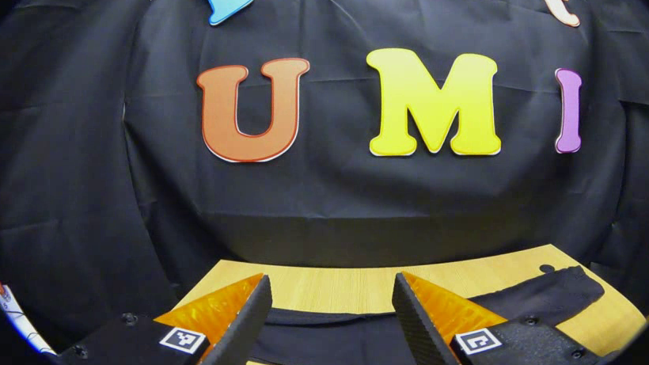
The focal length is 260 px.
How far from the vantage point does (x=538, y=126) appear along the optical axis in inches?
19.06

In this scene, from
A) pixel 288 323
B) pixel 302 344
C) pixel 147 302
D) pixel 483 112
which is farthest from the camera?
pixel 147 302

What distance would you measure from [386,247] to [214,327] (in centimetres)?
61.1

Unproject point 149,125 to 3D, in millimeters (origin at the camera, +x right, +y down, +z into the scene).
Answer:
(-532, -190, 613)

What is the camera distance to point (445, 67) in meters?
0.51

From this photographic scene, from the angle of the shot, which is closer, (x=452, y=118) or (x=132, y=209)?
(x=452, y=118)

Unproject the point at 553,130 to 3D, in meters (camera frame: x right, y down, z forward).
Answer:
(0.635, -0.164, 0.473)

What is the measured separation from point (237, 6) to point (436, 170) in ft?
2.56

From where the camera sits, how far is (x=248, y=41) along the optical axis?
573 mm

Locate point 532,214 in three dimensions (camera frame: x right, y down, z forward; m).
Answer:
(0.615, 0.112, 0.562)

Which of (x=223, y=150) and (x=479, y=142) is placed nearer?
(x=479, y=142)

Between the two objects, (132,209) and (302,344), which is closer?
(302,344)

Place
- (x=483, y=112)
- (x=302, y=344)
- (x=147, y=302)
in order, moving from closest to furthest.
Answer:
(x=302, y=344), (x=483, y=112), (x=147, y=302)

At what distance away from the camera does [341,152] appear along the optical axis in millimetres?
590

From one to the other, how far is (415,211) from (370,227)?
0.12 m

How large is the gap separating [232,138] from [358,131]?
325 millimetres

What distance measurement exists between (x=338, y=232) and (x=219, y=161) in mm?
381

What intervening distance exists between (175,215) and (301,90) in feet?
1.86

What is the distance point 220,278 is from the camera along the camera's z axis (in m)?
0.61

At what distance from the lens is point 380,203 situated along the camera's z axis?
1.995 ft

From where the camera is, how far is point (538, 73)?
0.45 m

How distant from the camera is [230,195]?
0.65 metres

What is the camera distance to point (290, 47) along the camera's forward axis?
562mm
